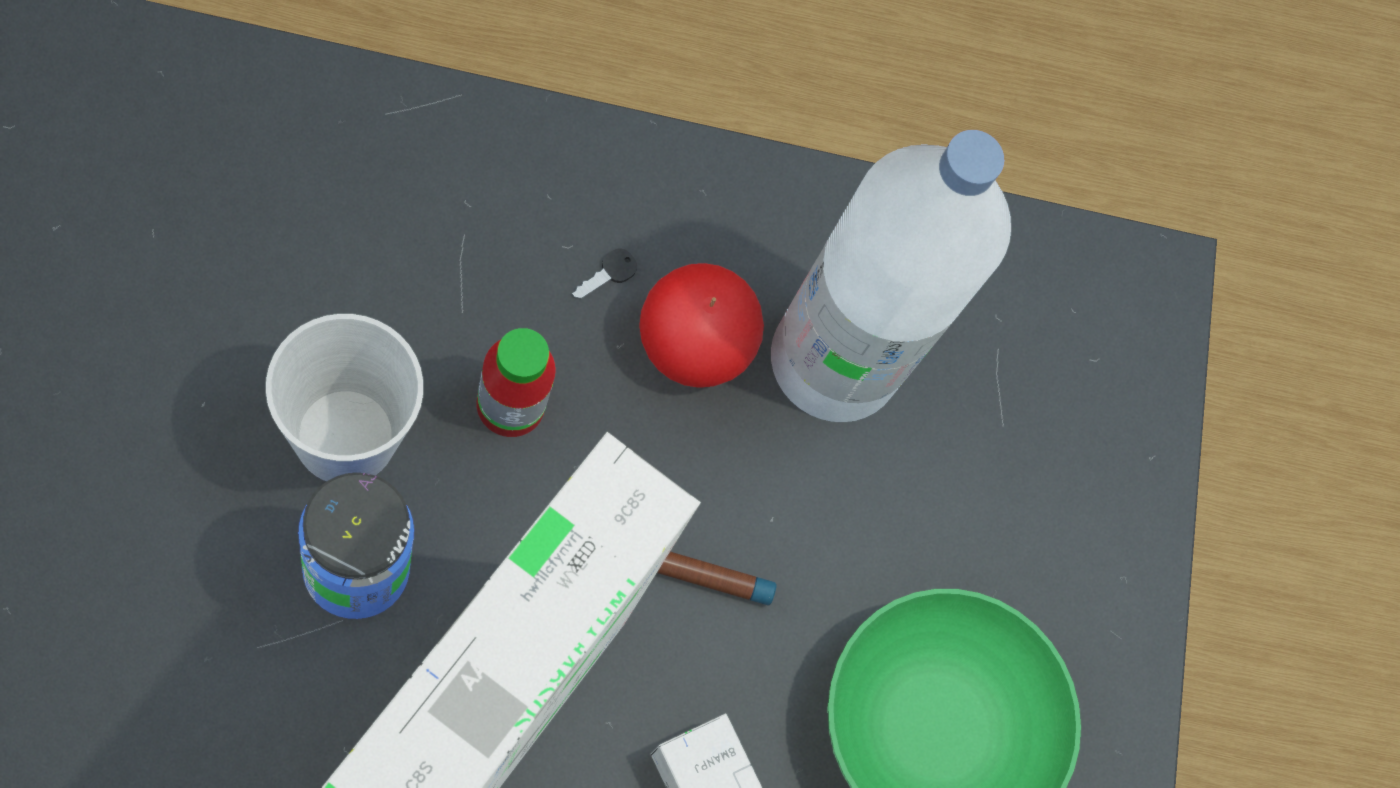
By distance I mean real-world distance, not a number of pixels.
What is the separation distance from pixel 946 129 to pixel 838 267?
1155 mm

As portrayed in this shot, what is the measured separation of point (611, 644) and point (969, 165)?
1.283ft

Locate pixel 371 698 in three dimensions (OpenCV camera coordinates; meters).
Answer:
(-0.196, 0.182, 1.180)

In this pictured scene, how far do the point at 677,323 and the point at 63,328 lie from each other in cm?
37.9

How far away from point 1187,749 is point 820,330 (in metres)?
1.051

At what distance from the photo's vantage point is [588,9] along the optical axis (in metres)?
2.205

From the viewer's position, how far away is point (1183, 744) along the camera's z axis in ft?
6.721

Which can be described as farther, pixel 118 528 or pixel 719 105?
pixel 719 105

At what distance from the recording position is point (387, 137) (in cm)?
129.6

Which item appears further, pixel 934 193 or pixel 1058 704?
pixel 1058 704

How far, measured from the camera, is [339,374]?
1211mm

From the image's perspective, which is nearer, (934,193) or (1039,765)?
(934,193)

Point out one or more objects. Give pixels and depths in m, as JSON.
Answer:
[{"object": "cup", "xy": [344, 393], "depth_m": 1.232}]

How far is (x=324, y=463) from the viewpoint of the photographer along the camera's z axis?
1142mm

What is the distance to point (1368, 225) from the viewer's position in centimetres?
228.4

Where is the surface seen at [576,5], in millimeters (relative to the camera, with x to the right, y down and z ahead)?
(-138, -433, 2204)

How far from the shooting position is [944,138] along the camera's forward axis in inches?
87.70

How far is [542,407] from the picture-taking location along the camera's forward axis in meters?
1.214
